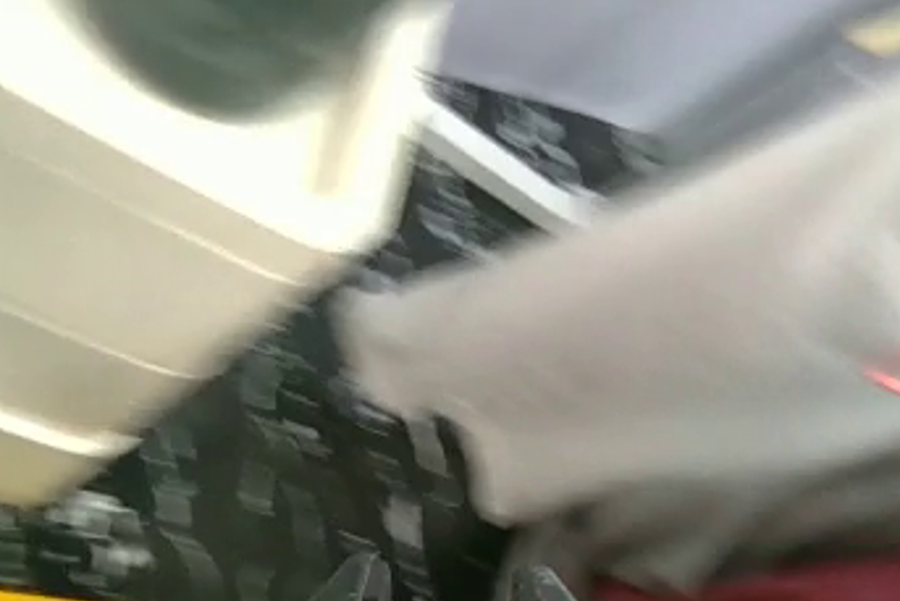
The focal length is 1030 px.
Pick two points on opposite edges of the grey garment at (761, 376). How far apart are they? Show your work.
Physical size ~ 17.0 cm
Endpoints: (683, 185), (827, 537)
Apparent size = sqrt((827 - 683)**2 + (537 - 185)**2) = 380 px
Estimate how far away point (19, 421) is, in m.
0.402
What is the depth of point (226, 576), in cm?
52.6
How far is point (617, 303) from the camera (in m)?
0.500
